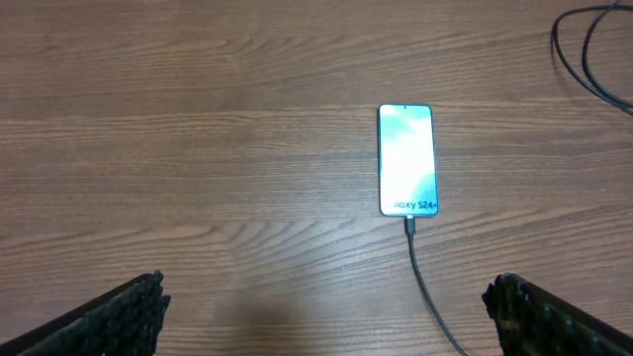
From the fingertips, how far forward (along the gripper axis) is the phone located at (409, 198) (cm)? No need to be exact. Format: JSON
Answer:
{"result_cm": 29}
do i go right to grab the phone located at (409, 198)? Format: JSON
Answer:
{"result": true}
